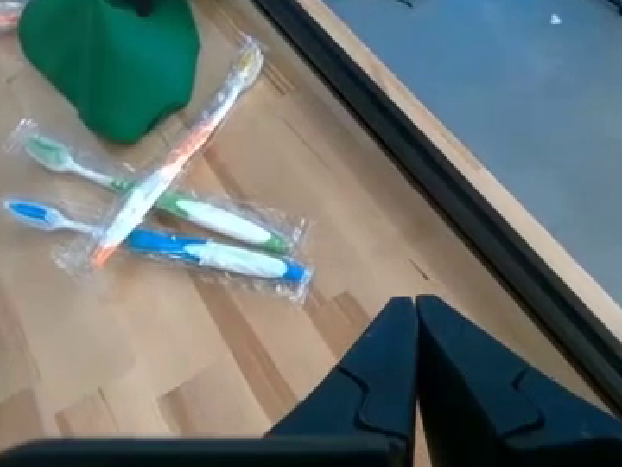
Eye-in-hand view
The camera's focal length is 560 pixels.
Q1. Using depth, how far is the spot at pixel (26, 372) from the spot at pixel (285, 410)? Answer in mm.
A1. 141 mm.

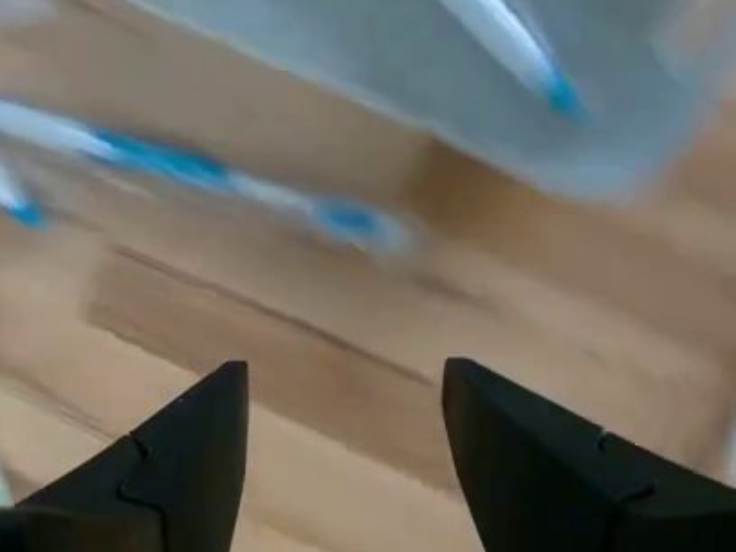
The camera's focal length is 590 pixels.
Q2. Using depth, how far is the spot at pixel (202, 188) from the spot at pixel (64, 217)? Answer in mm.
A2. 62 mm.

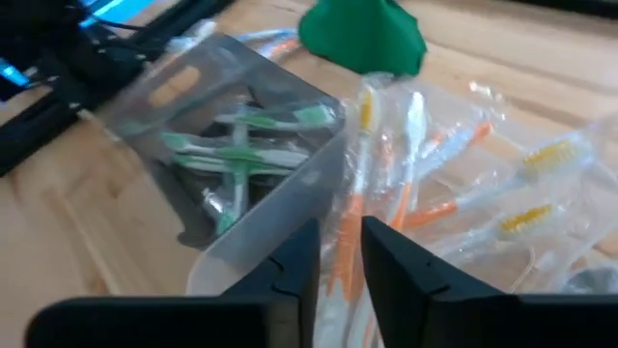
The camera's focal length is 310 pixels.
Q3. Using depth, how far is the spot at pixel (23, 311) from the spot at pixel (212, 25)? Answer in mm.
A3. 407 mm.

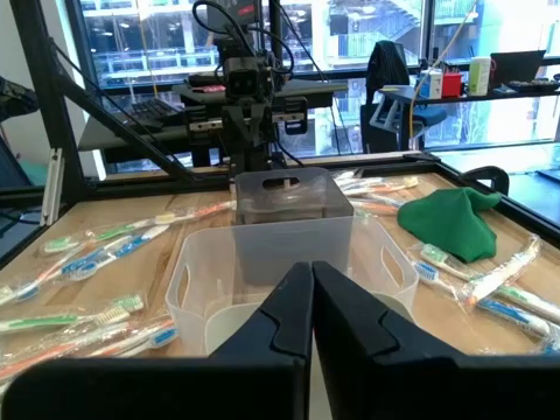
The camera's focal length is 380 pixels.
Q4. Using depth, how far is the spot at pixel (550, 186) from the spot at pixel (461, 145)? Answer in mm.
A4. 955 mm.

